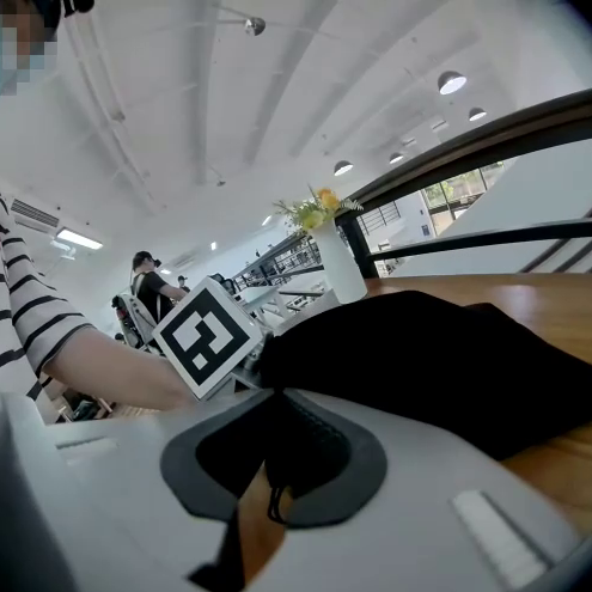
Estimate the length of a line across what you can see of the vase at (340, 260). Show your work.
Actual size: about 8.5 cm
Edges: (324, 269), (351, 255)
Size in pixels = sqrt((351 - 324)^2 + (269 - 255)^2) = 30 px
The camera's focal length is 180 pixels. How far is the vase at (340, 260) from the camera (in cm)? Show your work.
Depth = focal length * actual size / size in pixels = 180 * 8.5 / 30 = 51.0 cm
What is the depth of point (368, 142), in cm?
370.5
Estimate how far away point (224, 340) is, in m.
0.123
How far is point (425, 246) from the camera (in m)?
0.450
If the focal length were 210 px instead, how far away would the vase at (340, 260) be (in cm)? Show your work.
Depth = focal length * actual size / size in pixels = 210 * 8.5 / 30 = 59.5 cm
